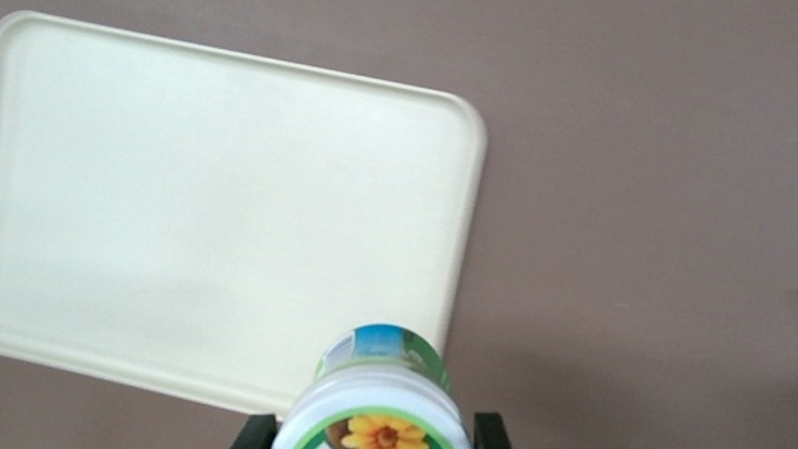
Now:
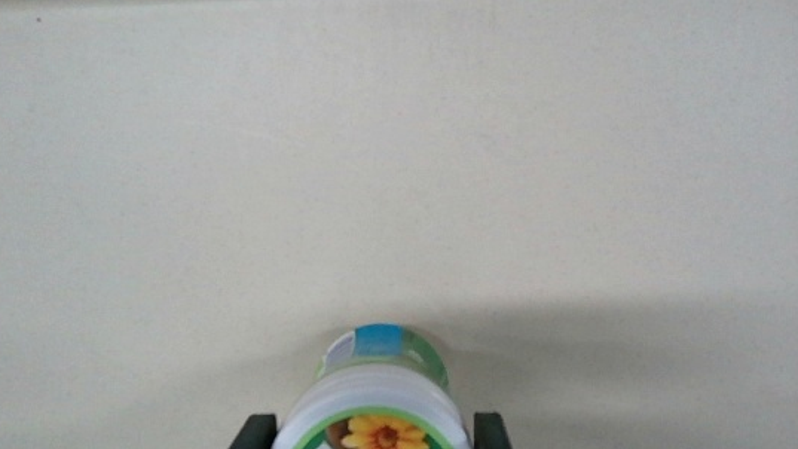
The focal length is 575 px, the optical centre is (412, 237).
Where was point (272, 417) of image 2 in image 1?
on the gripper
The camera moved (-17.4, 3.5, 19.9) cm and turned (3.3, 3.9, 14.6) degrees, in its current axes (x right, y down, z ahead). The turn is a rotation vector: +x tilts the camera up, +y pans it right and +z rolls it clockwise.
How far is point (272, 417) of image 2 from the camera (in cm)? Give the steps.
Match in image 1: it moves with the camera, so can't triangulate
Depth by eye ~ 14.3 cm
